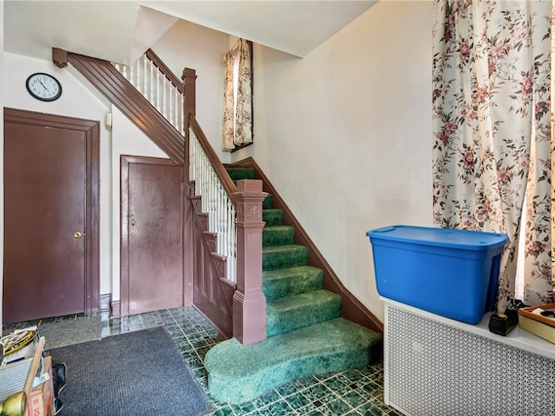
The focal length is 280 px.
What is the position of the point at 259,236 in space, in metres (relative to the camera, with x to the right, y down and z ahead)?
(-0.13, 0.22, 2.19)

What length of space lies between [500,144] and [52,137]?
12.9 feet

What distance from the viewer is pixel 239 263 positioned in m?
2.20

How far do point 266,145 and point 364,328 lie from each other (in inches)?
96.9

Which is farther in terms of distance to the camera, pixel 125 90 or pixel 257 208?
pixel 125 90

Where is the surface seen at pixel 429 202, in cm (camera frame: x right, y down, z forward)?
(103, -4, 190)

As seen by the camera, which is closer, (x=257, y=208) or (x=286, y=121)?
(x=257, y=208)

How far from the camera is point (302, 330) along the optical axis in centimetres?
234

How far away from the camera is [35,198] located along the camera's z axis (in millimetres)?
3028

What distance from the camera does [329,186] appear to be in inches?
108

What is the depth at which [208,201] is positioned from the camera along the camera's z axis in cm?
294

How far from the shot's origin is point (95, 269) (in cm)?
327

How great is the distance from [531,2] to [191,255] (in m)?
3.60

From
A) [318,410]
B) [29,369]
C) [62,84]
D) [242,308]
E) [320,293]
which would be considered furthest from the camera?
[62,84]

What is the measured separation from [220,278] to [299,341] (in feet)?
2.92

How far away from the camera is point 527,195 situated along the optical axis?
55.2 inches

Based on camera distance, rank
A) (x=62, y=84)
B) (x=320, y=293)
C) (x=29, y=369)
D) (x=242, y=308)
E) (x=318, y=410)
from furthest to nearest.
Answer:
(x=62, y=84), (x=320, y=293), (x=242, y=308), (x=318, y=410), (x=29, y=369)

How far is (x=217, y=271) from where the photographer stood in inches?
109

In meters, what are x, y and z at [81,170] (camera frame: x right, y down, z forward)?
(-2.18, -0.41, 3.22)

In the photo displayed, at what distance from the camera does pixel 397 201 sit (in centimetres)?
211

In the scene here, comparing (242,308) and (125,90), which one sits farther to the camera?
(125,90)

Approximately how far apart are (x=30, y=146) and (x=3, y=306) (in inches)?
64.4

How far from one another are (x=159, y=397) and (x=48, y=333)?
5.48 ft
